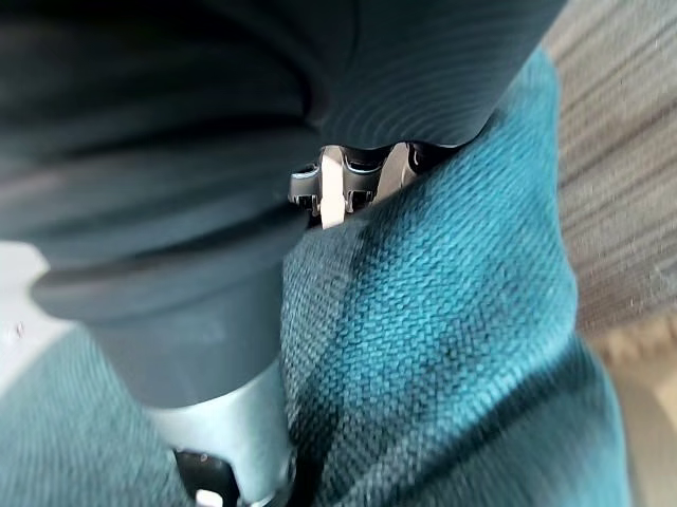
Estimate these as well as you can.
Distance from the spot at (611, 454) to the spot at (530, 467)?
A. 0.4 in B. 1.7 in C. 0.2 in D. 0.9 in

D

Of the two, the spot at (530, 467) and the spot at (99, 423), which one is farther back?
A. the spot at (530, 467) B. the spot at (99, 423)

B

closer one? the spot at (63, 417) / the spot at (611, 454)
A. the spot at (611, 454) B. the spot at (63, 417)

A

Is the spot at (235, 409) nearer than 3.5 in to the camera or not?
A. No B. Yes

B

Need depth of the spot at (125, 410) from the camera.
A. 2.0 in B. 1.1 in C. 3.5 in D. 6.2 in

C

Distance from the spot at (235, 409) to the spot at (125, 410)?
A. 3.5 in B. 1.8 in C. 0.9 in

B

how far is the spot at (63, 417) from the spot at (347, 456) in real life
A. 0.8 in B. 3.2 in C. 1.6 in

B

